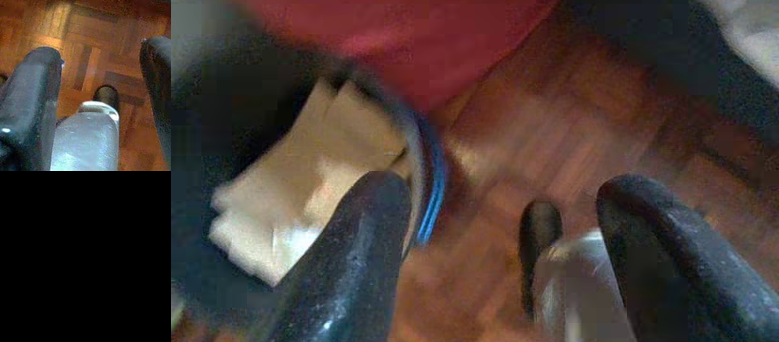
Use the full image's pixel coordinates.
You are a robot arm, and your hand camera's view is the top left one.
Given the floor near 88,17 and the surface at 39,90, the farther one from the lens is the floor near 88,17.
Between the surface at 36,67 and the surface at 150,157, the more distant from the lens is the surface at 150,157.
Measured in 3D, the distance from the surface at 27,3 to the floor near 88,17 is 7 in.
